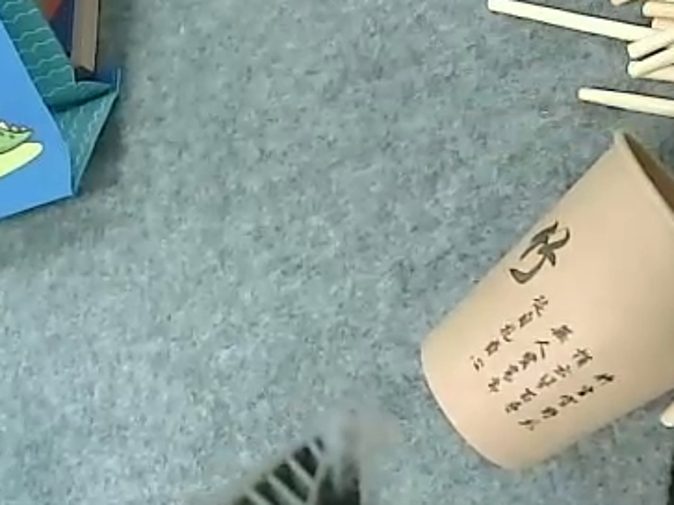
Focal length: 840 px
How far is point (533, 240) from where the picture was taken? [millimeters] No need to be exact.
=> Approximately 236 millimetres.
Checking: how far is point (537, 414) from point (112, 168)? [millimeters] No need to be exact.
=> Approximately 297 millimetres.
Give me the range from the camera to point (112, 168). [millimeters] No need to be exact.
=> Approximately 455 millimetres.
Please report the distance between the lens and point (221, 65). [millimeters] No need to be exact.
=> Approximately 429 millimetres.
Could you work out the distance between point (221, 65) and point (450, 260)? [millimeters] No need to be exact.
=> Approximately 177 millimetres.
